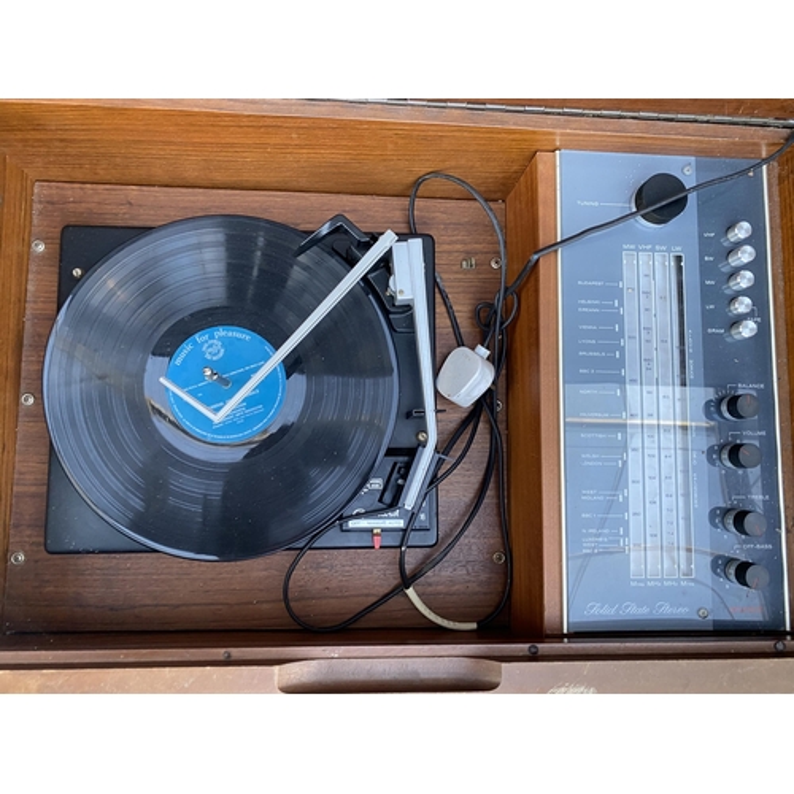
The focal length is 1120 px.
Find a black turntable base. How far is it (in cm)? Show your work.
Location: (369, 499)
Opposite edges: (51, 378), (413, 454)
Span in the image = √((413 - 51)² + (454 - 378)²) = 370 px
Physical span ≈ 32.2 cm
Depth = focal length × physical span / span in the image = 1120 × 32.2 / 370 = 97.5 cm
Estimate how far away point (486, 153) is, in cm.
98.4
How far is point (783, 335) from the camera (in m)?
0.97
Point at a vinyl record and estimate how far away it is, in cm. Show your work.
Location: (210, 356)
Opposite edges: (48, 356), (391, 423)
Span in the image = √((391 - 48)² + (423 - 356)²) = 349 px
Physical span ≈ 29.6 cm
Depth = focal length × physical span / span in the image = 1120 × 29.6 / 349 = 95.0 cm
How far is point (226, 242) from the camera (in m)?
0.96
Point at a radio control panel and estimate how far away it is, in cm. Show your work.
Location: (667, 399)
Opposite edges: (658, 156), (682, 628)
Span in the image = √((682 - 658)² + (628 - 156)²) = 473 px
Physical span ≈ 39.9 cm
Depth = focal length × physical span / span in the image = 1120 × 39.9 / 473 = 94.5 cm
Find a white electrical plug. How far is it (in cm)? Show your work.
Location: (466, 375)
Opposite edges: (448, 399), (486, 348)
Span in the image = √((486 - 448)² + (399 - 348)²) = 64 px
Physical span ≈ 5.5 cm
Depth = focal length × physical span / span in the image = 1120 × 5.5 / 64 = 96.2 cm
